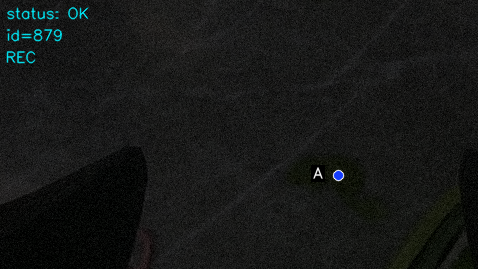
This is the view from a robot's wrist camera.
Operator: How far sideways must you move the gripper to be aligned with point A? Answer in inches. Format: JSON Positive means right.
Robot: {"right_in": 0.7}
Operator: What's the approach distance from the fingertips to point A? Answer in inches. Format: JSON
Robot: {"answer_in": 5.0}
